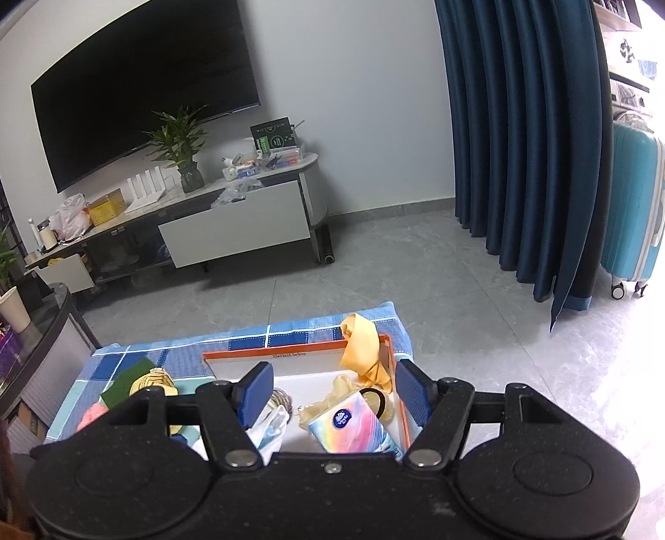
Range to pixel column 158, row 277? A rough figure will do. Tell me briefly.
Pixel column 158, row 277 is at a depth of 1.5 m.
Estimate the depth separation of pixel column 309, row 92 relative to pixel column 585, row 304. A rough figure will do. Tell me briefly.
The extra depth of pixel column 309, row 92 over pixel column 585, row 304 is 0.6 m.
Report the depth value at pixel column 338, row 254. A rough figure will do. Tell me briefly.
The distance from the camera to pixel column 338, row 254 is 1.4 m.
